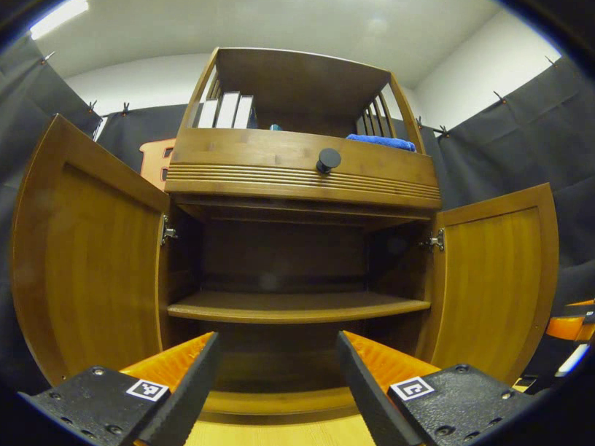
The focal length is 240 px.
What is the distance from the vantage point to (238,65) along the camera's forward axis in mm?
593

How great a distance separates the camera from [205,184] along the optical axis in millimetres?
376

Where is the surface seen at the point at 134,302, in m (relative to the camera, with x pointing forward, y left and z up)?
(0.235, 0.211, -0.120)

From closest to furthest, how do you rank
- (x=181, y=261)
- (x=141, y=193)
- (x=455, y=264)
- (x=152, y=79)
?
1. (x=141, y=193)
2. (x=455, y=264)
3. (x=181, y=261)
4. (x=152, y=79)

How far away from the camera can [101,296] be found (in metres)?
0.167

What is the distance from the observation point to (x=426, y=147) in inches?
44.99

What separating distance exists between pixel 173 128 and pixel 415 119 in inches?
40.74

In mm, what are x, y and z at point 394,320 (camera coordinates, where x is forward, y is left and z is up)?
(582, -287, -318)

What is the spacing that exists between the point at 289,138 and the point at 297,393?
2.306 ft

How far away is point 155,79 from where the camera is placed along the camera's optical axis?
1328 mm

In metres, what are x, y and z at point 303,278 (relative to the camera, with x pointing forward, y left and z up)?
(0.740, -0.022, -0.206)

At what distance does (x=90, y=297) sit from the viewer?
0.149 m

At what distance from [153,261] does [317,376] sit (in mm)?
612

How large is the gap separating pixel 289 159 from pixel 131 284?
351 millimetres

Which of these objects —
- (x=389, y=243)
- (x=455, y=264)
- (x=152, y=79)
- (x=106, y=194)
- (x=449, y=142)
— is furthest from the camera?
(x=152, y=79)

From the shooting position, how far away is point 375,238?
74.6 cm

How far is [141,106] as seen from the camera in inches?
38.28

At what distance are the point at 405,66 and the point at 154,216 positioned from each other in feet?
8.262

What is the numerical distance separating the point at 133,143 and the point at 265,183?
98.4cm

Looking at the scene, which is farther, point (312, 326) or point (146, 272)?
point (312, 326)

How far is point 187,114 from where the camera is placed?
1.394 ft

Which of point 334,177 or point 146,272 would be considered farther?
point 334,177

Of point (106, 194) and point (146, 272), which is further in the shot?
point (146, 272)
